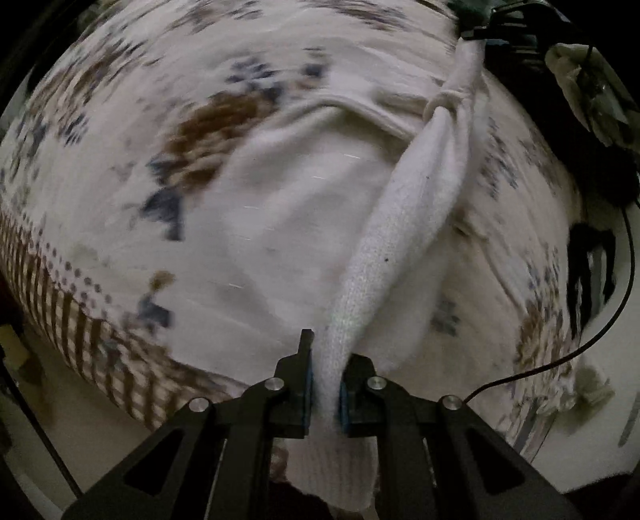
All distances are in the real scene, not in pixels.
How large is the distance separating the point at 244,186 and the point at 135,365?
205 millimetres

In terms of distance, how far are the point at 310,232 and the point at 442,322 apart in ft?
0.58

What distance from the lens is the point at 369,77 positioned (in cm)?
24.7

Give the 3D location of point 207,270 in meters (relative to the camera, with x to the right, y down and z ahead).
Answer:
(-0.102, 0.001, 0.198)

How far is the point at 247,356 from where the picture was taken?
19.7cm

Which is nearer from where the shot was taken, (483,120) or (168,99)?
(168,99)

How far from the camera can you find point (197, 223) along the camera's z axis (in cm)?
19.9

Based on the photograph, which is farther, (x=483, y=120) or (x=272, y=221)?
(x=483, y=120)

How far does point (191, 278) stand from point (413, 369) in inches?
9.33

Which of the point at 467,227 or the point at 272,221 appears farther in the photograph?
the point at 467,227

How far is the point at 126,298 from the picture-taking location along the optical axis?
17.5 centimetres

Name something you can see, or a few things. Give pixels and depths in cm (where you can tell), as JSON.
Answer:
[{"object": "white garment", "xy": [404, 208], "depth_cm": 11.7}, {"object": "bed", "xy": [120, 100]}]

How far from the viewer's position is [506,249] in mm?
296

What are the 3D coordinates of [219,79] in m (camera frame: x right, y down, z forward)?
(-0.126, -0.230, 0.207)

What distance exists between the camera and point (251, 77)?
21.2 cm

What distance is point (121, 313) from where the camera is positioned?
17.1 cm

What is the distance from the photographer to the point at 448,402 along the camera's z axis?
0.209 ft

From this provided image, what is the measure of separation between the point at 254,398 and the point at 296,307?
0.462ft
